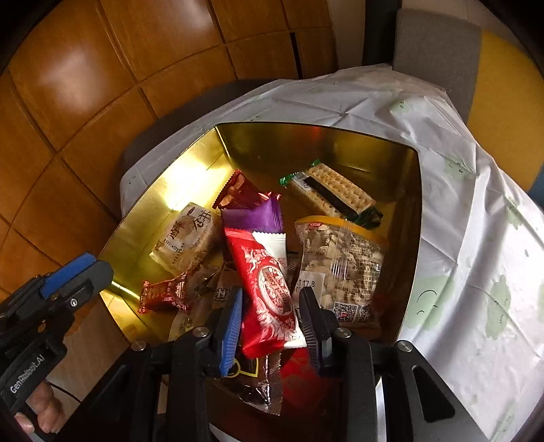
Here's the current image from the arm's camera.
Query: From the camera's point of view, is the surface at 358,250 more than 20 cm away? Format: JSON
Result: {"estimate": false}
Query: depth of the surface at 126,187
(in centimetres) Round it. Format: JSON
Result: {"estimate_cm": 35}
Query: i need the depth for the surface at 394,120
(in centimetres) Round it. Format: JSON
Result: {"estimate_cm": 26}
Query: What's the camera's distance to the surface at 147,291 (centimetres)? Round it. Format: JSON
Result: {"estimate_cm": 18}
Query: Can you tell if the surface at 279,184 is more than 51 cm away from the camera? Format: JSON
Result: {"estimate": false}
